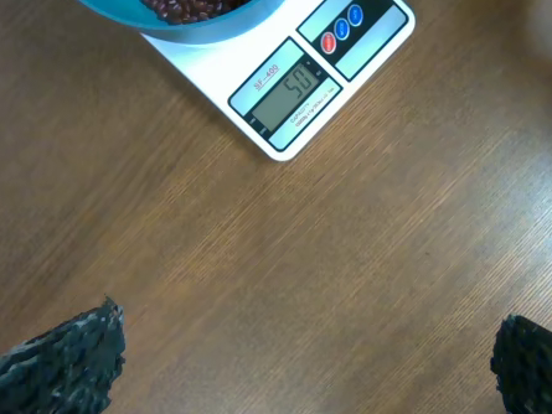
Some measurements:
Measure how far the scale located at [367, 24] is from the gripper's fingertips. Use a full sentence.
Measured at the fingertips, my distance to the scale located at [367, 24] is 0.262 m.

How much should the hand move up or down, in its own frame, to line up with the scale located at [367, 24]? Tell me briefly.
It's 0.053 m up.

